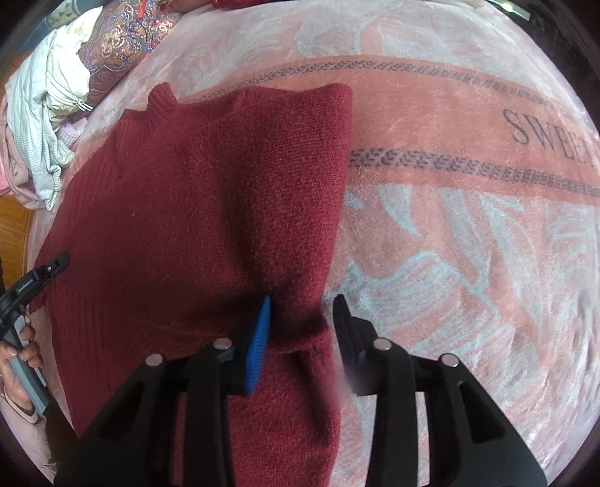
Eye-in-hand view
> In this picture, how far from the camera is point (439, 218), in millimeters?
125 mm
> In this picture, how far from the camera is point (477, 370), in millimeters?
102 mm
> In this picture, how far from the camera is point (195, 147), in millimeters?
152 mm
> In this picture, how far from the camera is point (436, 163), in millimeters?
131 mm
